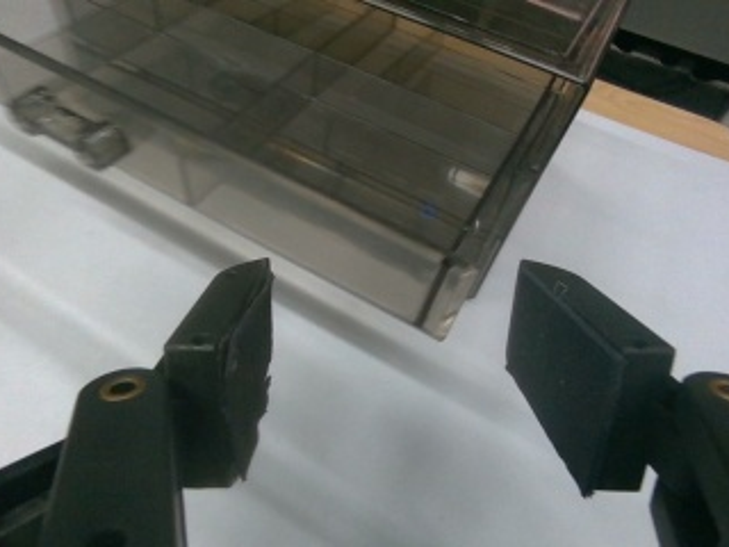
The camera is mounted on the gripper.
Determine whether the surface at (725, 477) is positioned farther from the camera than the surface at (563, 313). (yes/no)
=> No.
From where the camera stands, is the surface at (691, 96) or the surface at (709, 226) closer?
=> The surface at (709, 226).
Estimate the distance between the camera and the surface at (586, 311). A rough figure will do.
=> 0.08 m.
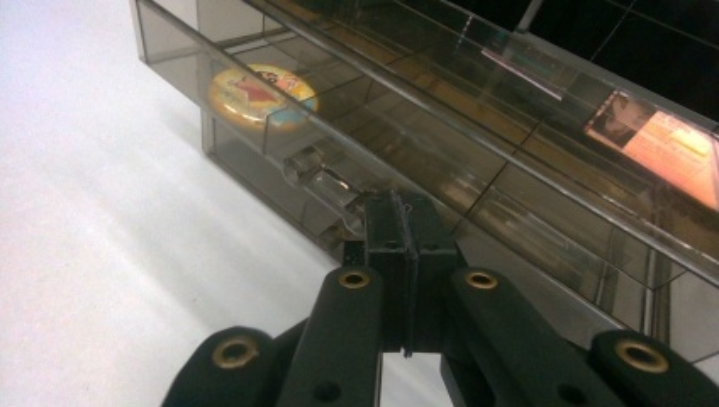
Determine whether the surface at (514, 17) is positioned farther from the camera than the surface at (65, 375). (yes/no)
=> Yes.
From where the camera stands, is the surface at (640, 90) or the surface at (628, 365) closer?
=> The surface at (628, 365).
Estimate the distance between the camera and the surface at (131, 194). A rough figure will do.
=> 0.20 m.
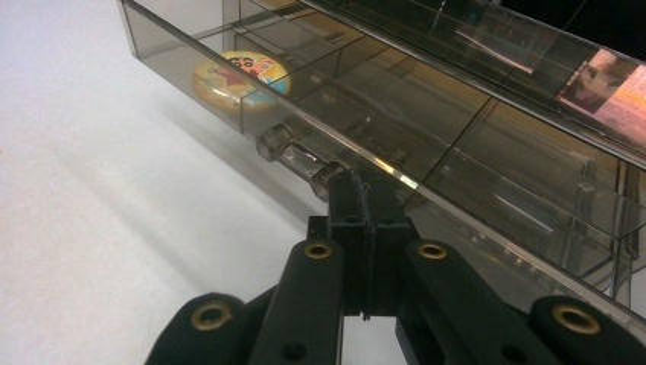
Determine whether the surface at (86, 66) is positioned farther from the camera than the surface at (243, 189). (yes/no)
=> Yes.
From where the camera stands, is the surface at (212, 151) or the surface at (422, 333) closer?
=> The surface at (422, 333).
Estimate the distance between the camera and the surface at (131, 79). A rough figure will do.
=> 0.26 m.
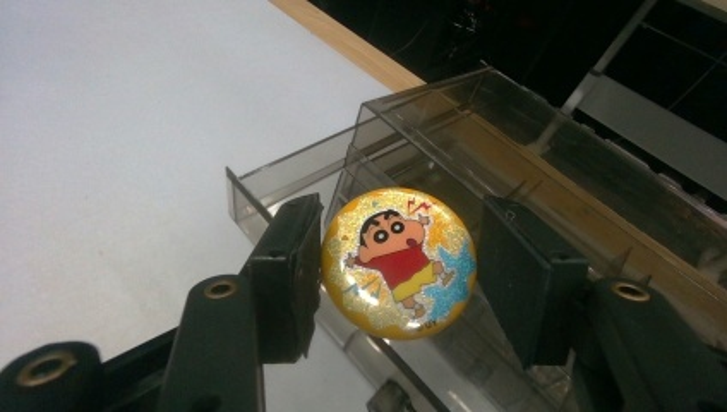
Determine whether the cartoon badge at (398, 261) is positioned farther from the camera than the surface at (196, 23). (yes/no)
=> No.
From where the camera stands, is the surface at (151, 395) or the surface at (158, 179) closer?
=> The surface at (151, 395).
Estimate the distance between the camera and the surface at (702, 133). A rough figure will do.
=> 1.33 m.
